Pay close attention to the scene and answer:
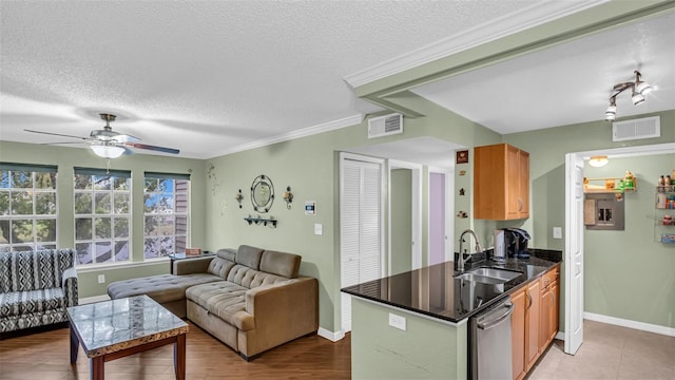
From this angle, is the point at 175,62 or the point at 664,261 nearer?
the point at 175,62

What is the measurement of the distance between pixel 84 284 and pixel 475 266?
5.44 meters

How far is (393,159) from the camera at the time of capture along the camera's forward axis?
4.46 m

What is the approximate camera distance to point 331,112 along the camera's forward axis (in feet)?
11.1

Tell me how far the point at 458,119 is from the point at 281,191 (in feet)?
7.90

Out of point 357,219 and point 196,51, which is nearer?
point 196,51

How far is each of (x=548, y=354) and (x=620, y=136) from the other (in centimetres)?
227

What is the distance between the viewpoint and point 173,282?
181 inches

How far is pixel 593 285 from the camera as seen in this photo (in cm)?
435

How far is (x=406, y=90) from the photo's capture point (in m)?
2.35

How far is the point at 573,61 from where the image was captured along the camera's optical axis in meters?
2.13

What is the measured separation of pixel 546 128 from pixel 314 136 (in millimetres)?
2655

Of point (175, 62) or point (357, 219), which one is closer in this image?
point (175, 62)

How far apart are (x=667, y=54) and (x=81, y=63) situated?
3603 millimetres

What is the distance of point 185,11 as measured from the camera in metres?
1.58

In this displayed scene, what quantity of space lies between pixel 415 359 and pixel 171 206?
5.30m

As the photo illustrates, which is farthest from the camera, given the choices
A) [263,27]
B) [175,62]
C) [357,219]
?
[357,219]

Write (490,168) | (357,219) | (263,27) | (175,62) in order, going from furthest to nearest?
1. (357,219)
2. (490,168)
3. (175,62)
4. (263,27)

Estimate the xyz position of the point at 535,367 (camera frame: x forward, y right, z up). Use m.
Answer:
(3.11, 1.81, -1.62)

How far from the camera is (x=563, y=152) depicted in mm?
3754

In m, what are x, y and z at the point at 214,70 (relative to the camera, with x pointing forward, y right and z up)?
(2.30, -0.83, 0.81)

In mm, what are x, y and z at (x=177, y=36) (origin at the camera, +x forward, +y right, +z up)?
(1830, -860, 826)

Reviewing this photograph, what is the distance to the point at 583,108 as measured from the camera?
310cm
